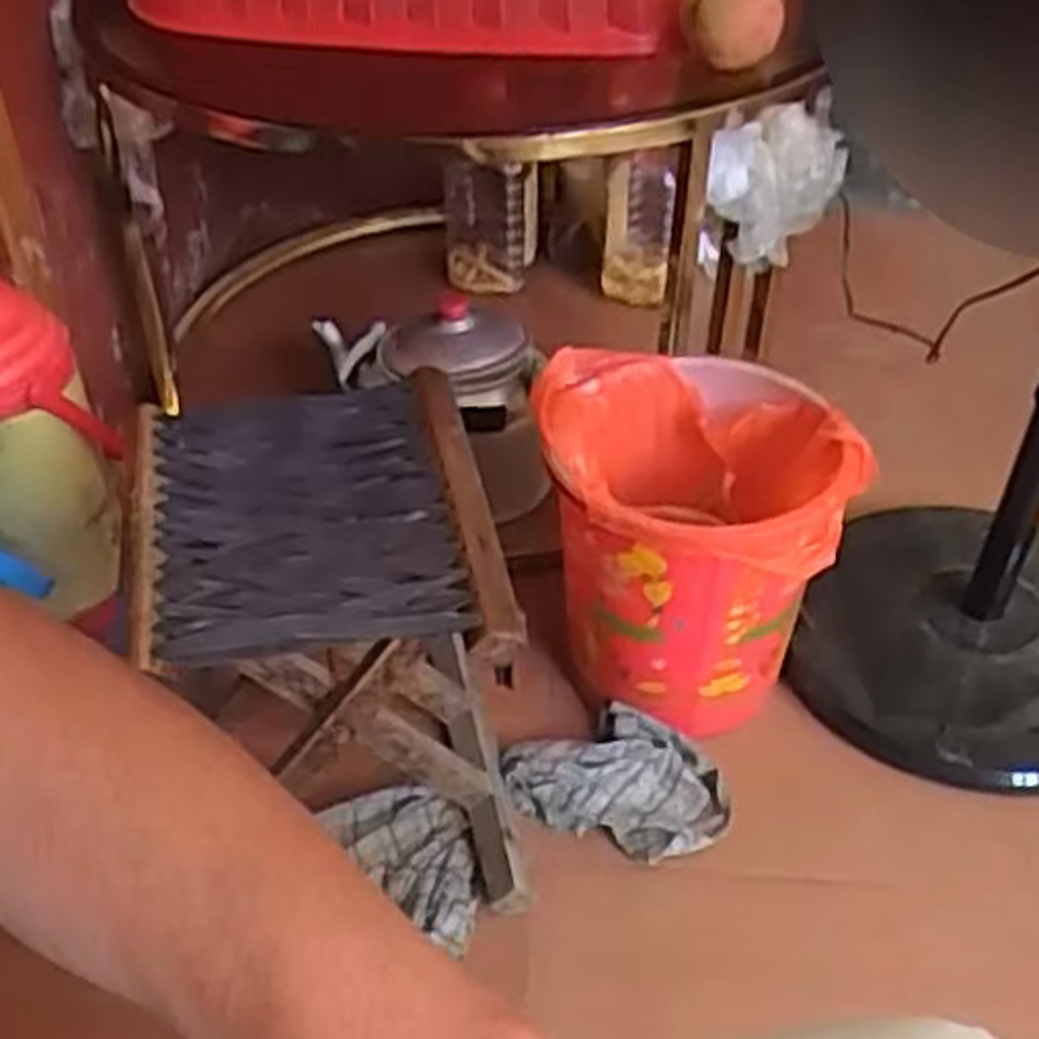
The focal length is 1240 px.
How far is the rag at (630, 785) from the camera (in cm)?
108.2
